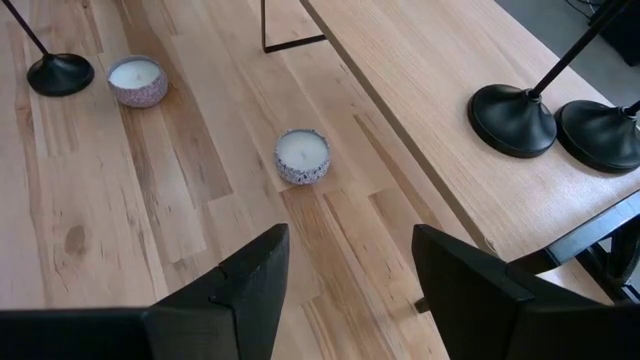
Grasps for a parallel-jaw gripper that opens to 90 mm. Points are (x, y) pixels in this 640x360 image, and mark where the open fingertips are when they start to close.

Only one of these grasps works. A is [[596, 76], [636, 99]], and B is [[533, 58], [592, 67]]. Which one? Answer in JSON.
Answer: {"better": "B", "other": "misses"}

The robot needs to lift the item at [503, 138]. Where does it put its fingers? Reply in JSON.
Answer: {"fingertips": [[528, 68], [566, 92]]}

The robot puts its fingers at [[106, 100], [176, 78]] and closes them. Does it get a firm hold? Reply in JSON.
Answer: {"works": true}

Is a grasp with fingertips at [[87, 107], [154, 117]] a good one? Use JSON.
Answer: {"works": false, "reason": "slips"}

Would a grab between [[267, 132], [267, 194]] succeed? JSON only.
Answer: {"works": false, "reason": "slips"}

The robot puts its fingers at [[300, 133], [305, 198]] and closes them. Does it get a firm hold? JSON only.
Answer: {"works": true}

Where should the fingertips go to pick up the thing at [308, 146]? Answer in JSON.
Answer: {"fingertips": [[266, 160], [336, 168]]}

